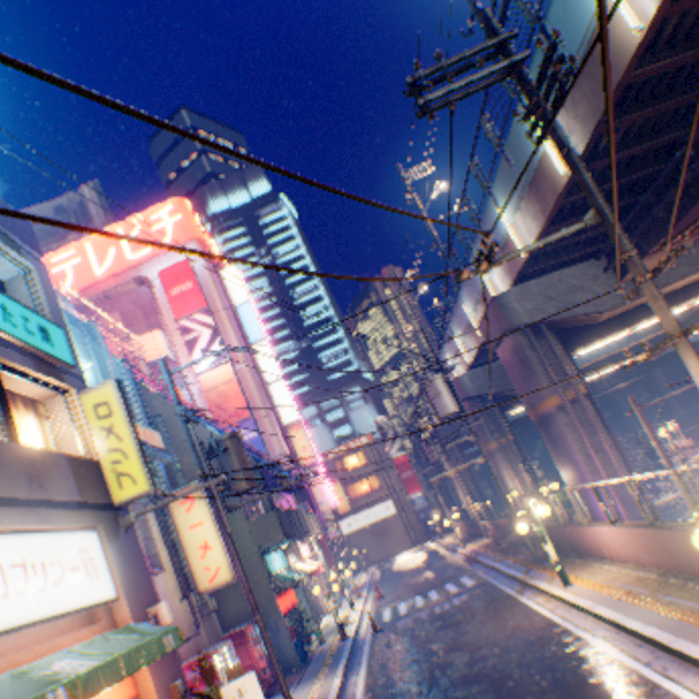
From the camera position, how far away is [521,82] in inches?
404

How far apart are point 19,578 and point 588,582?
1386 centimetres

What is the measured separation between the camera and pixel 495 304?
2451cm

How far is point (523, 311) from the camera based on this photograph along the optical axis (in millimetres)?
24117

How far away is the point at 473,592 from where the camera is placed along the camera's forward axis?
24.1 metres

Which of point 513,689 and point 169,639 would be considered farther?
point 513,689

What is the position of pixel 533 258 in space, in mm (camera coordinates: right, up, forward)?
(6409, 3148, 23666)

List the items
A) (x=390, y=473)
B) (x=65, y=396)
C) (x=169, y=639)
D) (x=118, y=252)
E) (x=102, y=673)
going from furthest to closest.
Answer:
(x=390, y=473)
(x=118, y=252)
(x=65, y=396)
(x=169, y=639)
(x=102, y=673)

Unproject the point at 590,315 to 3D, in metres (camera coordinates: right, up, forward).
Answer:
(8.53, 1.16, 24.07)

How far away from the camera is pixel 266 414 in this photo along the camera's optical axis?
1847 inches

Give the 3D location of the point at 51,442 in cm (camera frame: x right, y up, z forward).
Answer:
(-594, -187, 1238)

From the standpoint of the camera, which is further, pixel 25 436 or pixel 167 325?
pixel 167 325

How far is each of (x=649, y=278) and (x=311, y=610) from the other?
26921mm

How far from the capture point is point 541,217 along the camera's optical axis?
19335 mm

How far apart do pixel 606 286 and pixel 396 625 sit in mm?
14584

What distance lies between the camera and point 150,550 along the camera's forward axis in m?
17.0

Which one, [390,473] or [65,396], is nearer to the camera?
[65,396]

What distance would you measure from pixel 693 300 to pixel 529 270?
7.22m

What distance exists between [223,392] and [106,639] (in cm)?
3714

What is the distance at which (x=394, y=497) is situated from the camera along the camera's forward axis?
69.5 meters

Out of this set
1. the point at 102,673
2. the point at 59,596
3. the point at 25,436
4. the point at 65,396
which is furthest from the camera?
the point at 65,396

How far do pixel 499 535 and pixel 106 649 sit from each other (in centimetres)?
3054

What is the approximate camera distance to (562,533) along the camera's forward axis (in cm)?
2231
